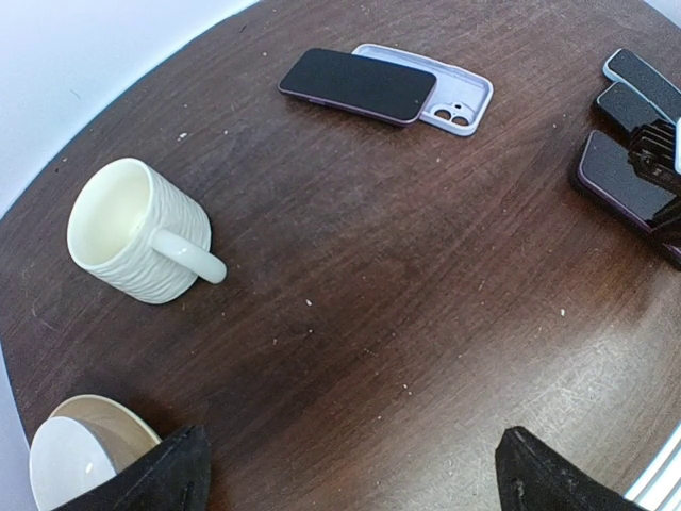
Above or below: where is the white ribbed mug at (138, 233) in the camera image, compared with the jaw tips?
above
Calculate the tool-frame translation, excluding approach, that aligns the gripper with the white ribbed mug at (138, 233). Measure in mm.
left: 142 millimeters, up: 20 millimeters
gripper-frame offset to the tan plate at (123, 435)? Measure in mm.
left: 183 millimeters, down: 130 millimeters, forward: 85 millimeters
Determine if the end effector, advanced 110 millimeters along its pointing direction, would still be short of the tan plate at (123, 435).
no
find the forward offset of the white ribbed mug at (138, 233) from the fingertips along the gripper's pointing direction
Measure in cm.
13.5 centimeters
